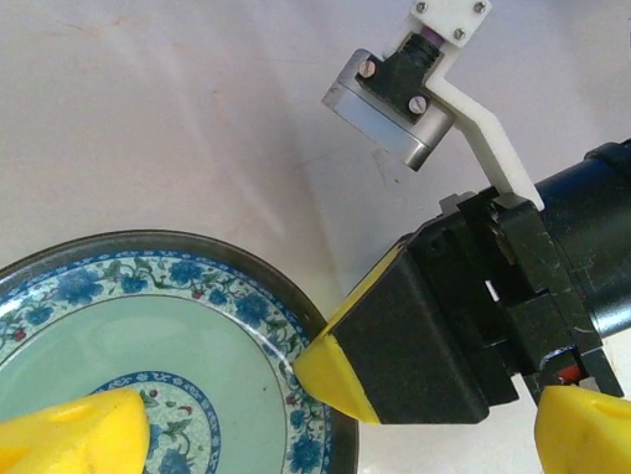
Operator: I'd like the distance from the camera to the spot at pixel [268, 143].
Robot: The distance from the camera to the spot at pixel [268, 143] comes out to 8.1 inches.
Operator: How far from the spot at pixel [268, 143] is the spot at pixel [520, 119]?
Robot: The direct distance between the spot at pixel [520, 119] and the spot at pixel [268, 143] works out to 6.7 inches.
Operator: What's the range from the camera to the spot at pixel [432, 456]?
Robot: The distance between the lens and the spot at pixel [432, 456] is 8.9 inches.
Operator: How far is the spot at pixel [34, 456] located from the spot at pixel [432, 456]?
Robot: The vector from the spot at pixel [34, 456] to the spot at pixel [432, 456] has a length of 7.7 inches.
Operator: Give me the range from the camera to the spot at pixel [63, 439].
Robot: The range from the camera to the spot at pixel [63, 439] is 2.9 inches.
